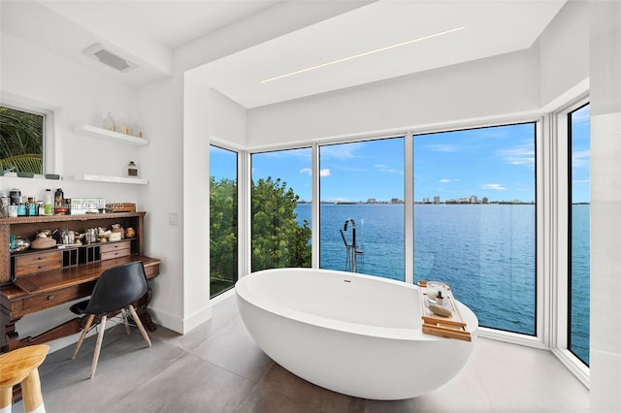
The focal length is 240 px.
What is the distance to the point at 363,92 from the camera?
2.64 metres

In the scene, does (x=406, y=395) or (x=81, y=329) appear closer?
(x=406, y=395)

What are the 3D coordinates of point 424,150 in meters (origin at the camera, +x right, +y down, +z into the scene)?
(1.24, -0.60, 2.56)

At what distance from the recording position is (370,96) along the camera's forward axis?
2.61m

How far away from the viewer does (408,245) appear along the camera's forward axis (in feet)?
8.53

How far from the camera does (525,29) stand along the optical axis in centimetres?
174

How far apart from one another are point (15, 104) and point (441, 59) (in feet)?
11.9

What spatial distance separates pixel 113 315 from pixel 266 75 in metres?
2.62

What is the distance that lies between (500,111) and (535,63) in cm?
42

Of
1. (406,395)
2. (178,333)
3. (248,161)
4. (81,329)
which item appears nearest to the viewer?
(406,395)

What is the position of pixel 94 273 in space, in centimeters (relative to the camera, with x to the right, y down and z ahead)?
(-177, 55, 193)

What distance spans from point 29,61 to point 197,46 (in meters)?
1.30

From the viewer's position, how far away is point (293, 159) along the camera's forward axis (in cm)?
331

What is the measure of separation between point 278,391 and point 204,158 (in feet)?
7.30

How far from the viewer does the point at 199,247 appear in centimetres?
253

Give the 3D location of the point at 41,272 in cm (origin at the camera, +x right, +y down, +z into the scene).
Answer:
(-216, 53, 190)

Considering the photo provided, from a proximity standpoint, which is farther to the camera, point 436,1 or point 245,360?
point 245,360

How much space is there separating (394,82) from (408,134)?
55 cm

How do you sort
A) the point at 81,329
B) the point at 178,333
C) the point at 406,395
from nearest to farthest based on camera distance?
the point at 406,395 < the point at 81,329 < the point at 178,333

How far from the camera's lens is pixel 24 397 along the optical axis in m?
0.79

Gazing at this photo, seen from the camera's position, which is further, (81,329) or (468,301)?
(468,301)

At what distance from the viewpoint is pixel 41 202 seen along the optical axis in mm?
1947

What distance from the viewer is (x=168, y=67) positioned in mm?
2357
